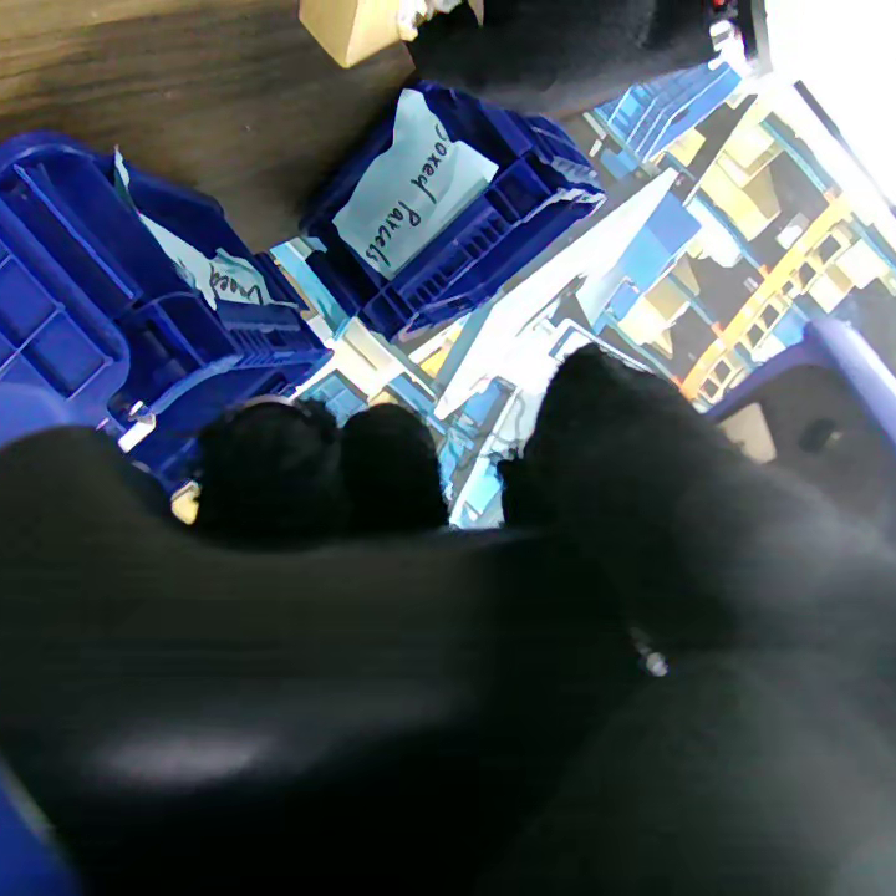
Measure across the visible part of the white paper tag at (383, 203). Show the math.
Real span ≈ 12.1 cm
Opposite edges: (347, 242), (448, 136)
Span in pixels = √((448 − 347)² + (242 − 136)²) = 146 px
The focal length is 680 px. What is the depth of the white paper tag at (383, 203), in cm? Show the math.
Distance from the camera = focal length × real span ÷ span in pixels = 680 × 12.1 ÷ 146 = 56.4 cm
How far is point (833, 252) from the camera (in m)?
1.08
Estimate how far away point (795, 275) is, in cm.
105.9
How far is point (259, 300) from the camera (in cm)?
43.5
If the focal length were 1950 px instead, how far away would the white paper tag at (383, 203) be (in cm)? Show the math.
Distance from the camera = focal length × real span ÷ span in pixels = 1950 × 12.1 ÷ 146 = 161.6 cm
